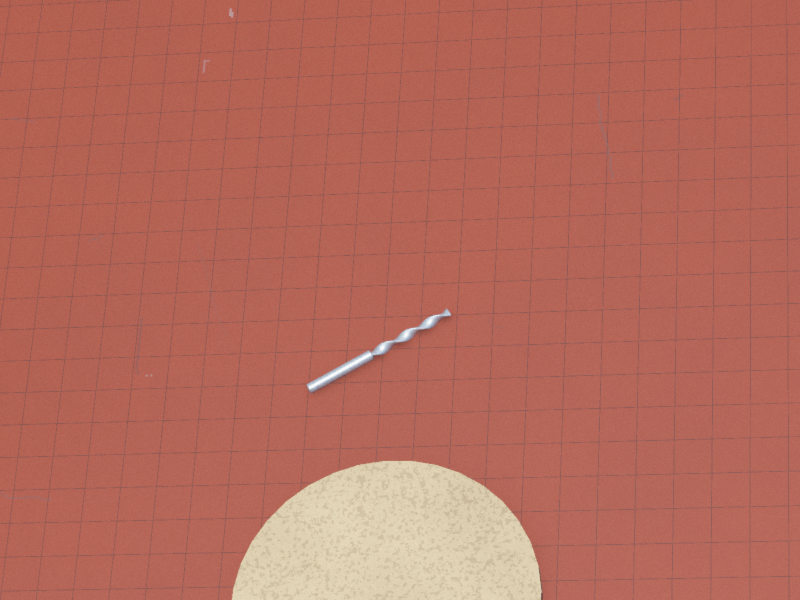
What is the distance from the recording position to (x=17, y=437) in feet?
3.461

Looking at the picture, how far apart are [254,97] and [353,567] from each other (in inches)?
7.29

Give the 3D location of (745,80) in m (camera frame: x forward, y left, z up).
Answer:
(1.074, -0.115, 0.073)

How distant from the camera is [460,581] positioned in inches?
39.30

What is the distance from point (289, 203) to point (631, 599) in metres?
0.189

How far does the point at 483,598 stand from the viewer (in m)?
0.994

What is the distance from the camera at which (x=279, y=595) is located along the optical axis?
3.302ft

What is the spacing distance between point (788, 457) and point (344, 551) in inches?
5.58

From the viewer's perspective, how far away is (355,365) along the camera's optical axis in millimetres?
1043

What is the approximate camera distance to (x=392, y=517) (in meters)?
1.013

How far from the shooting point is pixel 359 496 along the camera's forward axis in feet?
3.342

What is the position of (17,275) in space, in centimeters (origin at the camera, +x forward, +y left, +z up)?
(108.6, 12.9, 0.8)

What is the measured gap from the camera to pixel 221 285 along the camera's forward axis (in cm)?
107.0

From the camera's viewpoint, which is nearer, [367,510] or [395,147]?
[367,510]

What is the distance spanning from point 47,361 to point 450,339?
0.135 meters

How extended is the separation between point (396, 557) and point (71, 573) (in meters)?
0.106

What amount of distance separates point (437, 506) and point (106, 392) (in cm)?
12.2

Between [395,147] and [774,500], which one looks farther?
[395,147]

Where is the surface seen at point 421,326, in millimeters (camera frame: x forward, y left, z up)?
(1046, -7, -9)

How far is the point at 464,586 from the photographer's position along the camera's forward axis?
3.272 feet
